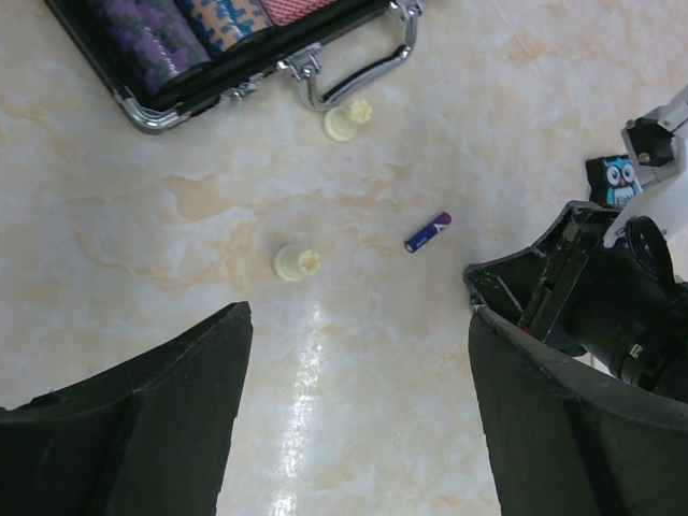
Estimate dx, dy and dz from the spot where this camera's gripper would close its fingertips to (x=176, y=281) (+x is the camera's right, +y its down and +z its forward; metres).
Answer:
(-0.103, -0.006, 0.129)

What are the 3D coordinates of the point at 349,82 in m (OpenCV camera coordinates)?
(0.004, -0.121, 0.319)

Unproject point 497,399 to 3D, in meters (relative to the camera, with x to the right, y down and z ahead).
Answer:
(0.039, 0.036, 0.116)

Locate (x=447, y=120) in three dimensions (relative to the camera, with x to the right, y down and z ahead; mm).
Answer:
(83, -109, 366)

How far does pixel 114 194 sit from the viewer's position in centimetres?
26.6

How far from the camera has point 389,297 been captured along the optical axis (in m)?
0.340

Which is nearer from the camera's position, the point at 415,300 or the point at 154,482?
the point at 154,482

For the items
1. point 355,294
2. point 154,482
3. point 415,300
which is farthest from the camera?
point 415,300

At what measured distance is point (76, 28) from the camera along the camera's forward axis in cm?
23.1

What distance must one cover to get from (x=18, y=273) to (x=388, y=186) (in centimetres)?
23.3

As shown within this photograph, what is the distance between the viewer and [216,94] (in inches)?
9.99

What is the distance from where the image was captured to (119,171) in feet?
0.876

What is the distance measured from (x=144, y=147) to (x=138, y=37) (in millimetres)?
62

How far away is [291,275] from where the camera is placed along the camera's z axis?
0.981ft

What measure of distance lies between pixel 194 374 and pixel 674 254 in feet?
1.823

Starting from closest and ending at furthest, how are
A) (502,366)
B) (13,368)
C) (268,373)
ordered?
1. (502,366)
2. (13,368)
3. (268,373)

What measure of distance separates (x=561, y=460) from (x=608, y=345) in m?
0.191

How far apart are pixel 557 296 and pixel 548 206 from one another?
0.591 ft

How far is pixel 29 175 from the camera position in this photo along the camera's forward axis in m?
0.249

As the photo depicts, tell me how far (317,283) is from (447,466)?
18.0cm

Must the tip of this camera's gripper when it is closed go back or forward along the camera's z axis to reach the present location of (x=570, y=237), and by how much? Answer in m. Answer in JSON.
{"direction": "forward", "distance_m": 0.097}

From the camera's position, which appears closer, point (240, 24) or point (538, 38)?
point (240, 24)

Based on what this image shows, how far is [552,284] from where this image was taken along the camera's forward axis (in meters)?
0.267

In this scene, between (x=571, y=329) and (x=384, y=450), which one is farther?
(x=384, y=450)

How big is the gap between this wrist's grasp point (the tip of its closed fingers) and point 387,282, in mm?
192

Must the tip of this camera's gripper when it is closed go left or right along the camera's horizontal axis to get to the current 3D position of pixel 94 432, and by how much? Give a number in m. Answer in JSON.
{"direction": "left", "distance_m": 0.038}

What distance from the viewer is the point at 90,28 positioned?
233 millimetres
